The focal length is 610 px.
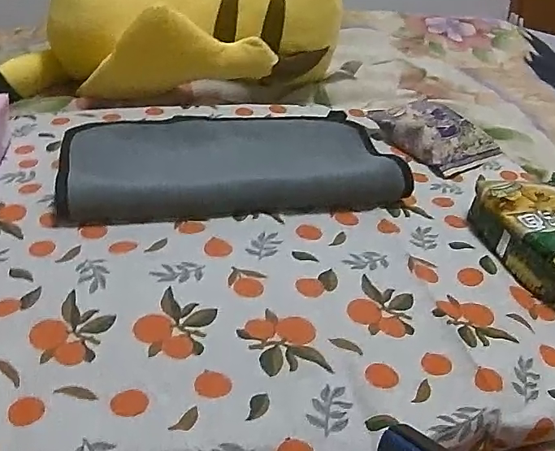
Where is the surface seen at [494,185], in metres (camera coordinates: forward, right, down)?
(0.498, 0.187, -0.037)

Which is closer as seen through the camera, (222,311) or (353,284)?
(222,311)

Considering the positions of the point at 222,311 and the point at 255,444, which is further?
the point at 222,311

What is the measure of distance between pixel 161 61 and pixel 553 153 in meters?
0.510

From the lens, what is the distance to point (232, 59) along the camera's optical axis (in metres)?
0.705

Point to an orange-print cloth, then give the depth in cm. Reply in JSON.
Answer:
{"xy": [182, 346], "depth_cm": 35.4}

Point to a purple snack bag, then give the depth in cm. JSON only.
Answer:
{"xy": [442, 135], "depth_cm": 62.4}

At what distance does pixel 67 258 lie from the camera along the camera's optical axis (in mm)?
419

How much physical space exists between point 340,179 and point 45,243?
247mm

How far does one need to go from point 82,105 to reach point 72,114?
6.7 cm

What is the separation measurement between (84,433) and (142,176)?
0.255 m

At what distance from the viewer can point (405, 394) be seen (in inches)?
13.30

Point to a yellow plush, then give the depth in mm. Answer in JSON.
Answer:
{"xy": [190, 5], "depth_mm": 710}

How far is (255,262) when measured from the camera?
1.435 feet

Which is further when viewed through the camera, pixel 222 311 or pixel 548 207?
pixel 548 207

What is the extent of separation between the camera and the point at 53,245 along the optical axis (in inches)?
16.94

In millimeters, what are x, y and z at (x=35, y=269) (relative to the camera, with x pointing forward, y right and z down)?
(404, -171, 29)

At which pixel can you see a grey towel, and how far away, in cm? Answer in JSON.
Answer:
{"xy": [231, 171], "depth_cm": 51.4}

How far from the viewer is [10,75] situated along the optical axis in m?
0.719

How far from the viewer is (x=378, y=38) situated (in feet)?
3.488

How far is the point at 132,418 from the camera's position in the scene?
0.991 feet
